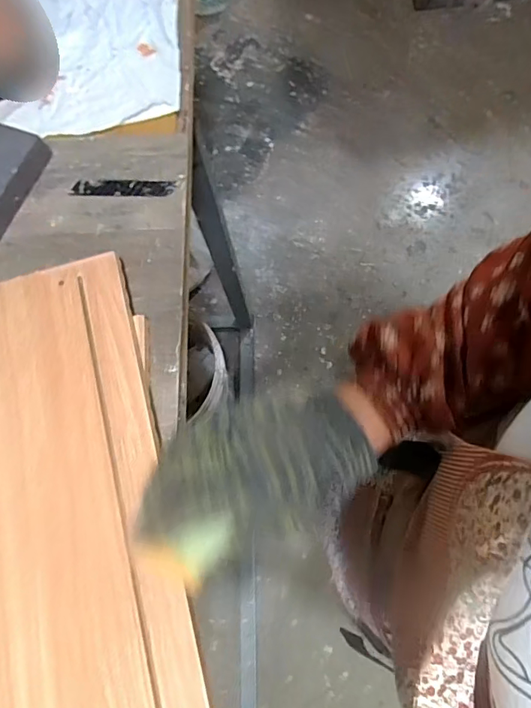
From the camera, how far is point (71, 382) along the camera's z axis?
0.355 metres

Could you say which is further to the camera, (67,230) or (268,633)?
(268,633)

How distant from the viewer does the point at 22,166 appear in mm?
413

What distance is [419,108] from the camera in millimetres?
1431

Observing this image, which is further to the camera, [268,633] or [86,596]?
[268,633]

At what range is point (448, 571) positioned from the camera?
0.271 meters

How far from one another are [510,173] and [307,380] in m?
0.842

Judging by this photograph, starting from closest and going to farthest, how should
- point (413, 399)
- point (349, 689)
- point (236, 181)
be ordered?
1. point (413, 399)
2. point (349, 689)
3. point (236, 181)

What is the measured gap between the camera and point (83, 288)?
1.224 feet

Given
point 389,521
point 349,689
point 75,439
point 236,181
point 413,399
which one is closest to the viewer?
point 413,399

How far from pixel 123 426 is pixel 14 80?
14.66 inches

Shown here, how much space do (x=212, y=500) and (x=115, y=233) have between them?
27.2 cm

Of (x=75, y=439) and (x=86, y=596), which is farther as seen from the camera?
(x=75, y=439)

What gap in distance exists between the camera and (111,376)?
0.355 meters

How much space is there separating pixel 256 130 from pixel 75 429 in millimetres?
1301

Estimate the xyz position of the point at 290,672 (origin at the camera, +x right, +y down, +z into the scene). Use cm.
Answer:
(5.8, 74.1, 104.6)

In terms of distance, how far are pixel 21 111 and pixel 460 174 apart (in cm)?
121.9

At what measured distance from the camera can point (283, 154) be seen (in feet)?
4.590

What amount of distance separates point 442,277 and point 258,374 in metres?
0.568

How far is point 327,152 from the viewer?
1.389 meters

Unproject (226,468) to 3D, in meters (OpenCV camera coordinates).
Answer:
(-0.022, 0.066, 0.262)

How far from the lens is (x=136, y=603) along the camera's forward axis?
0.307 m

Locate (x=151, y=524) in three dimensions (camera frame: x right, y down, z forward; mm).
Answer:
(-64, 96, 258)
